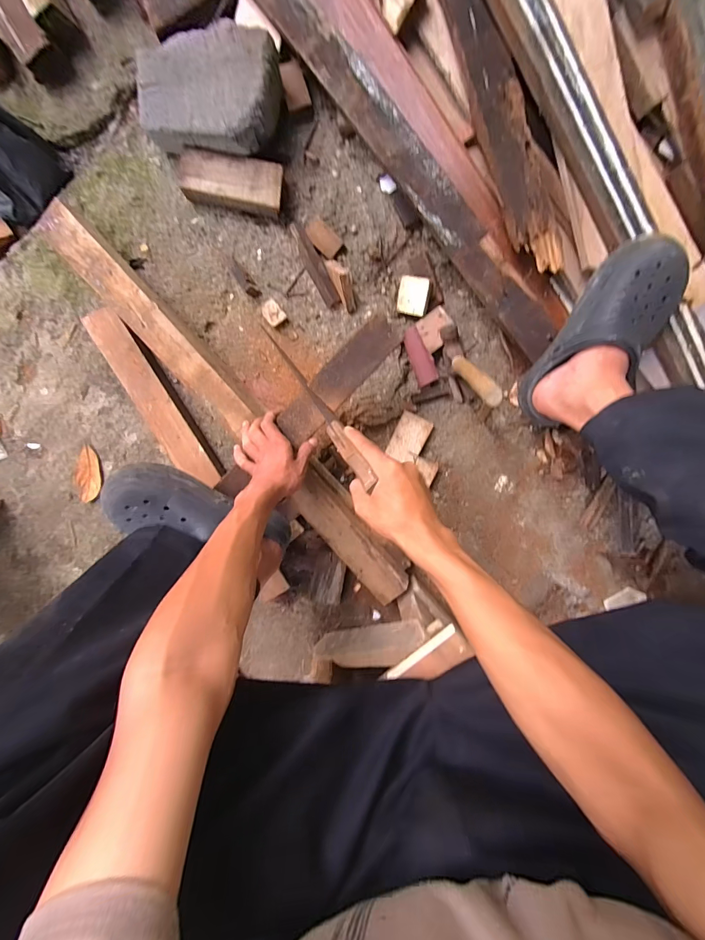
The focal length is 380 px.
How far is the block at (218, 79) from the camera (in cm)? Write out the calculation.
Edge pixels: (136, 88), (282, 88)
Real span parallel to the image plane ≈ 21.2 cm
Apparent span = 282 - 136 = 146 px
Depth = focal length × real span / apparent span = 380 × 21.2 / 146 = 55.2 cm
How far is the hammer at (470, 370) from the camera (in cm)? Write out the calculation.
Edge pixels: (440, 328), (496, 408)
Real span parallel to the image plane ≈ 14.9 cm
Apparent span = √((496 - 440)² + (408 - 328)²) = 98 px
Depth = focal length × real span / apparent span = 380 × 14.9 / 98 = 57.8 cm
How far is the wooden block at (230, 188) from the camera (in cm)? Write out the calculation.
Edge pixels: (176, 172), (283, 189)
Real span parallel to the image plane ≈ 17.3 cm
Apparent span = √((283 - 176)² + (189 - 172)²) = 108 px
Depth = focal length × real span / apparent span = 380 × 17.3 / 108 = 60.9 cm
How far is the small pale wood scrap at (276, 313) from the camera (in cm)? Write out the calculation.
Edge pixels: (264, 301), (282, 325)
Real span parallel to the image plane ≈ 5.0 cm
Apparent span = √((282 - 264)² + (325 - 301)²) = 30 px
Depth = focal length × real span / apparent span = 380 × 5.0 / 30 = 63.3 cm
